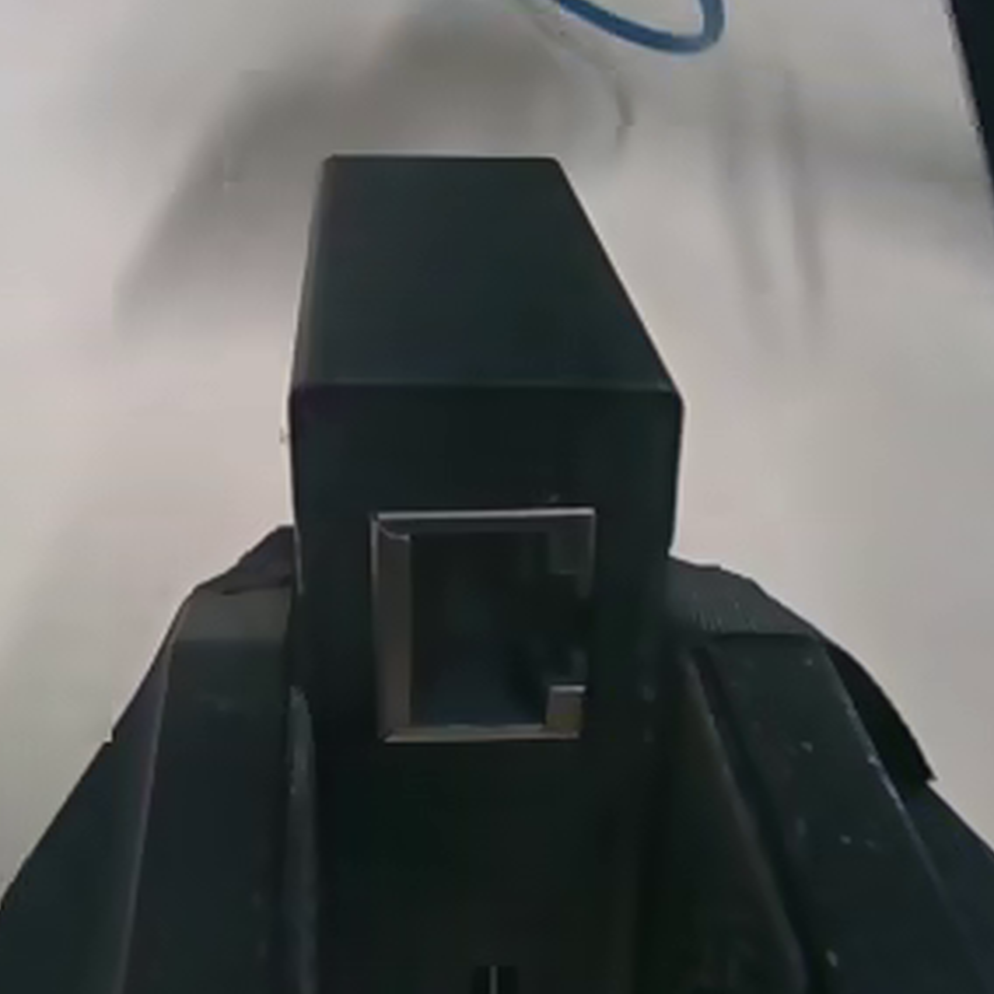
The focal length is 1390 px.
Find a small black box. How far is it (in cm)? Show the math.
Position in the image: (477, 533)
Edges: (299, 665), (656, 665)
Apparent span = 656 - 299 = 357 px
Actual span ≈ 1.9 cm
Distance = focal length × actual span / apparent span = 1390 × 1.9 / 357 = 7.4 cm
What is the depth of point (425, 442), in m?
0.07
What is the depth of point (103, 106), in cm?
28.8
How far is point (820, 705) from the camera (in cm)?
7.3
